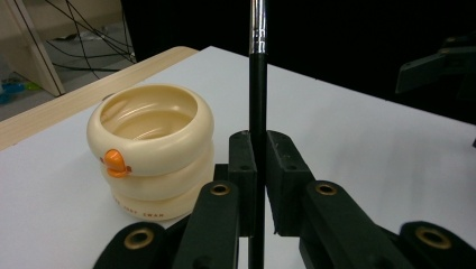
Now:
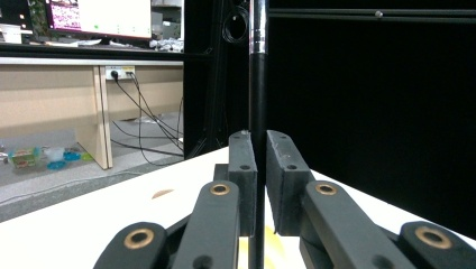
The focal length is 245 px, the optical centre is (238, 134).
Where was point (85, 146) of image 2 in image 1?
[25, 74]
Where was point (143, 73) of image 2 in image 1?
out of view
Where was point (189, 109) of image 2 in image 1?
[131, 16]
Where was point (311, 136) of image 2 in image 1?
hidden
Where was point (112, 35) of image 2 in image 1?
out of view
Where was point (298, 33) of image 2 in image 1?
out of view
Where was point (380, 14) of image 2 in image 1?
out of view
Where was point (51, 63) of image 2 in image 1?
out of view
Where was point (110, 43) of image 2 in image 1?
out of view
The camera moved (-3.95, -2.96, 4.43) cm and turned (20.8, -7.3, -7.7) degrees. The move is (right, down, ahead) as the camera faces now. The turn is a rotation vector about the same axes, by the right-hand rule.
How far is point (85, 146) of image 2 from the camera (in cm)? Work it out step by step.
In image 1: (25, 74)
Lens distortion: small
With the camera's turn undone = (25, 74) rotated by (-20.8, 7.3, 7.7) degrees = (84, 143)
Shift in y = 143 - 146 = -3 px, too small to triangulate
Depth ≈ 180.7 cm
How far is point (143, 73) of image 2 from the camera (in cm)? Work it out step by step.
In image 1: out of view, so can't triangulate
Depth ≈ 158.7 cm
